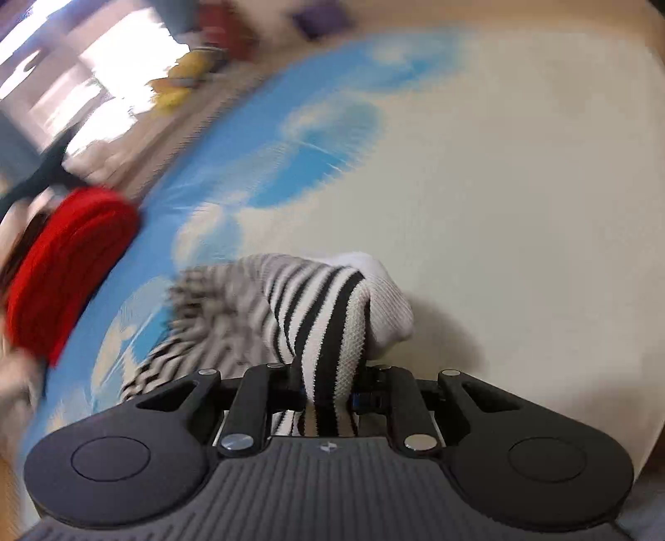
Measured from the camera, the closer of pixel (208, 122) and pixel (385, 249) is pixel (385, 249).
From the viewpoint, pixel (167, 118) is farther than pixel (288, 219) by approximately 74 cm.
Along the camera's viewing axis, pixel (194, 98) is 114 cm out.
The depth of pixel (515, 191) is 22 cm.
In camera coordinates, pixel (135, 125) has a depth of 156 cm.
